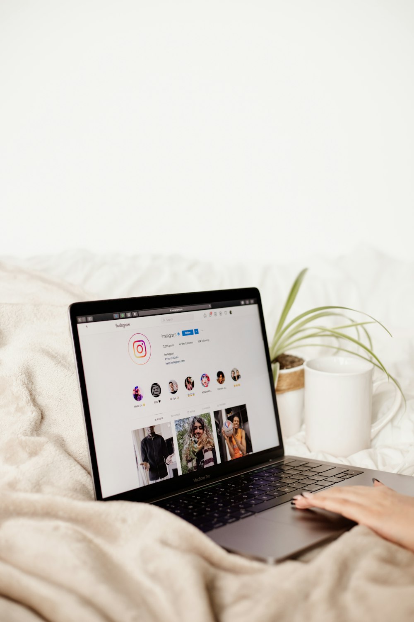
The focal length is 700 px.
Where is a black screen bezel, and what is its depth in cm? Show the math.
Location: (160, 304)
Opposite edges: (150, 297), (187, 489)
Apparent size = sqrt((187 - 150)**2 + (489 - 297)**2) = 196 px
Physical size ~ 19.8 cm
Depth = focal length * physical size / apparent size = 700 * 19.8 / 196 = 70.7 cm
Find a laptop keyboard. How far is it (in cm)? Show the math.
Location: (253, 492)
Opposite edges: (155, 504), (362, 472)
Apparent size = sqrt((362 - 155)**2 + (504 - 472)**2) = 209 px
Physical size ~ 20.4 cm
Depth = focal length * physical size / apparent size = 700 * 20.4 / 209 = 68.3 cm
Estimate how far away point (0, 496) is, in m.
0.608
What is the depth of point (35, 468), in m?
0.666
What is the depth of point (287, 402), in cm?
92.3
